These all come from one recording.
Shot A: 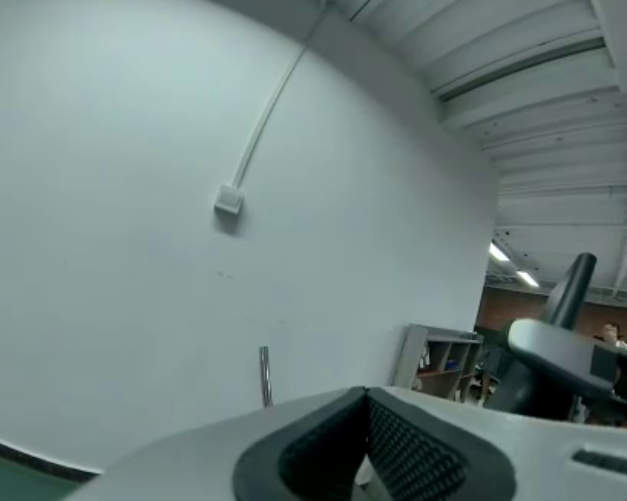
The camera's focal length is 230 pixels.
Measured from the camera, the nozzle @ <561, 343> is 75 millimeters away.
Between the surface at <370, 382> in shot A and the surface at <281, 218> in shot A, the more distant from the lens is the surface at <370, 382> in shot A.
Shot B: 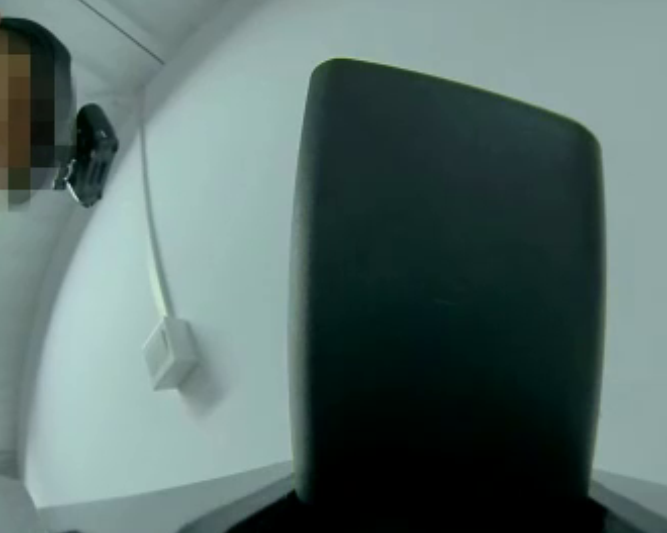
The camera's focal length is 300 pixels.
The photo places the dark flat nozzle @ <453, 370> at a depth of 63 millimeters.
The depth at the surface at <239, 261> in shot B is 482 millimeters.
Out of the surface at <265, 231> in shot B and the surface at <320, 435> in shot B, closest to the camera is the surface at <320, 435> in shot B.
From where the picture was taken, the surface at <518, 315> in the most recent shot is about 61 millimeters away.
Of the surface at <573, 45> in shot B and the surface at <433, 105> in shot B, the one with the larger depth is the surface at <573, 45> in shot B.
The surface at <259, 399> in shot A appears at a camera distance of 895 millimeters.
